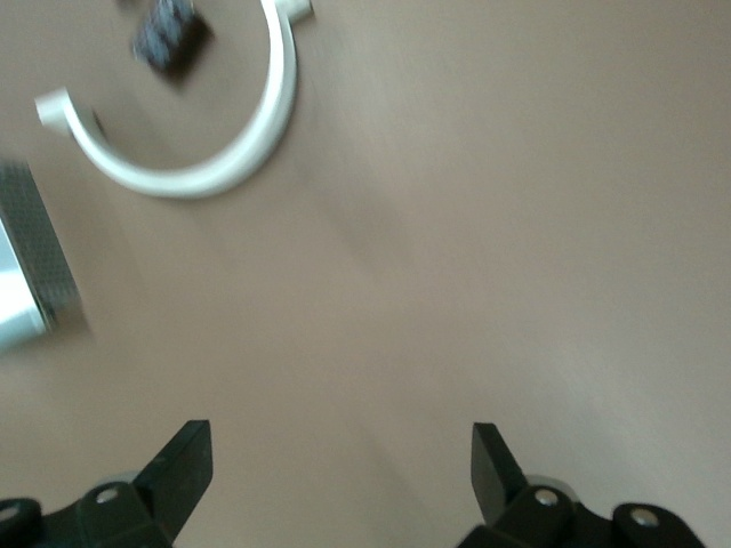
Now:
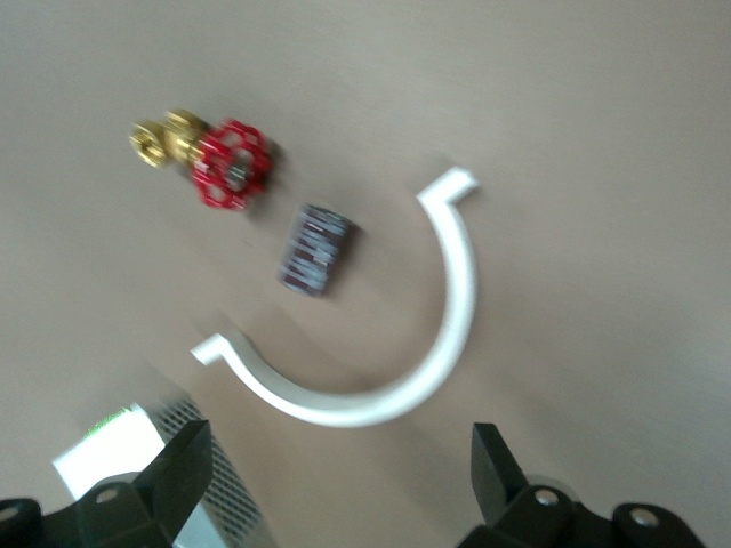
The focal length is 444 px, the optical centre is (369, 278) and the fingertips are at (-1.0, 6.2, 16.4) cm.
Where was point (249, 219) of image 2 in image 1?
[117, 4]
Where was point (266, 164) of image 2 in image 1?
out of view
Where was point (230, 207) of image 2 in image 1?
out of view
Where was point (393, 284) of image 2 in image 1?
[230, 84]
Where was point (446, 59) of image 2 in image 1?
out of view
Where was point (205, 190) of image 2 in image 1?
out of view
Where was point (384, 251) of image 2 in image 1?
[229, 54]
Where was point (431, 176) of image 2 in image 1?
out of view
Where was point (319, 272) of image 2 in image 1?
[167, 50]
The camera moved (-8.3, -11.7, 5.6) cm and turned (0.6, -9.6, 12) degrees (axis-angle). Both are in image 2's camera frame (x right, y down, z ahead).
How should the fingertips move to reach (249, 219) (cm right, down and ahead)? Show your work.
Match in image 1: (117, 4)
Lens distortion: small
With the camera's turn undone = (117, 4) rotated by (-0.6, 9.6, -12) degrees = (163, 78)
Disparity in y = 78 - 219 = -141 px
Pixels from centre = 78 - 278 = -200 px
Depth = (focal length · move down - pixels from centre · move ahead) / disparity = (444 · (-11.7) - (-200) · 5.6) / (-141) = (-5194.8 - (-1120)) / (-141) = -4074.8 / (-141) = 28.9 cm
Right of the camera = (x - centre x) · depth / focal length = (249 - 369) · 28.9 / 444 = -7.8 cm
Down from the camera = (y - centre y) · depth / focal length = (219 - 278) · 28.9 / 444 = -3.8 cm
From the fingertips = (right, down, depth) - fingertips = (-7.8, -3.8, 28.9) - (-1.0, 6.2, 16.4) = (-6.8, -10.0, 12.5) cm
Would closing now pinch that exact spot? no
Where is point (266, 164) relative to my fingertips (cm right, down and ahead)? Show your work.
Match in image 1: out of view, so can't triangulate
Depth ≈ 26.5 cm
Right of the camera = (x - centre x) · depth / focal length = (266 - 369) · 26.5 / 444 = -6.1 cm
Down from the camera = (y - centre y) · depth / focal length = (164 - 278) · 26.5 / 444 = -6.8 cm
From the fingertips = (right, down, depth) - fingertips = (-6.1, -6.8, 26.5) - (-1.0, 6.2, 16.4) = (-5.1, -13.0, 10.1) cm
Would closing now pinch that exact spot? no
